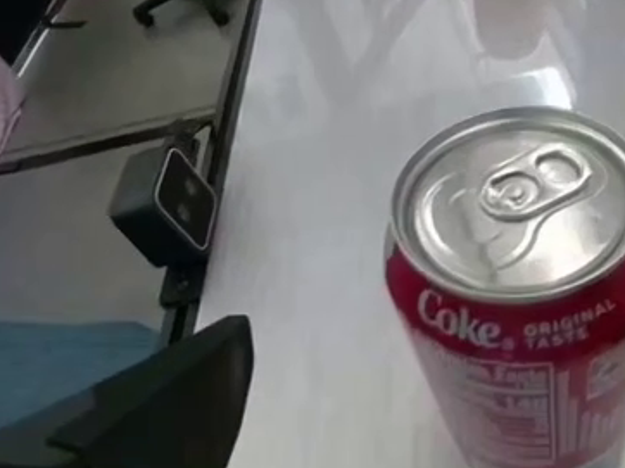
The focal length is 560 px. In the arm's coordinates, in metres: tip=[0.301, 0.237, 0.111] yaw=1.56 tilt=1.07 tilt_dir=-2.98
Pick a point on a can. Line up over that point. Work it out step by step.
Can: at (527, 320)
Spot straight below the gripper: (472, 392)
Offset right in the picture ~ 0.015 m
Offset up in the picture ~ 0.004 m
Picture right, in the arm's axes = (cos(yaw), sin(yaw)) = (cos(1.56), sin(1.56)) = (0.011, 1.000)
Picture up, in the arm's axes = (-sin(yaw), cos(yaw)) = (-1.000, 0.011)
Move = offset right * picture right + offset up * picture up = 0.015 * (0.011, 1.000) + 0.004 * (-1.000, 0.011) = (-0.004, 0.015) m
Goal = tip + move = (0.301, 0.237) + (-0.004, 0.015) = (0.297, 0.252) m
Length of the move = sqrt((-0.004)**2 + 0.015**2) = 0.016 m
Lined up already (within 0.02 m)? 0.016 < 0.02, so yes
